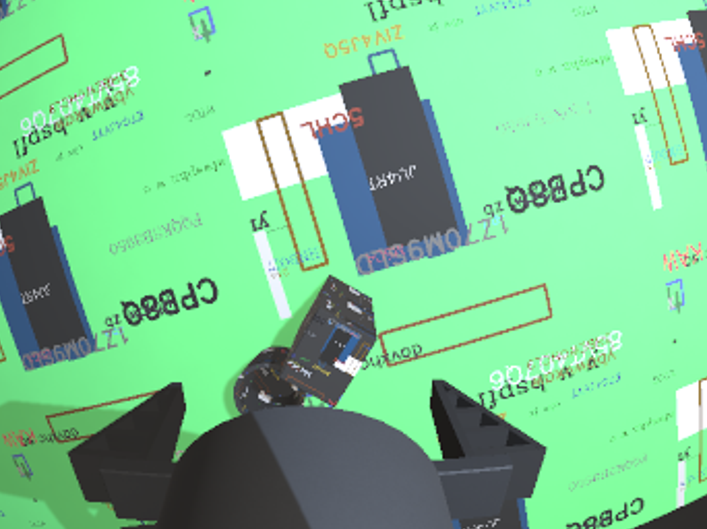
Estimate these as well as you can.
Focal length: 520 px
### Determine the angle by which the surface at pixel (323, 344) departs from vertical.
Approx. 90 deg.

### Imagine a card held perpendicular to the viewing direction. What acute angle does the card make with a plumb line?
Approx. 82 deg.

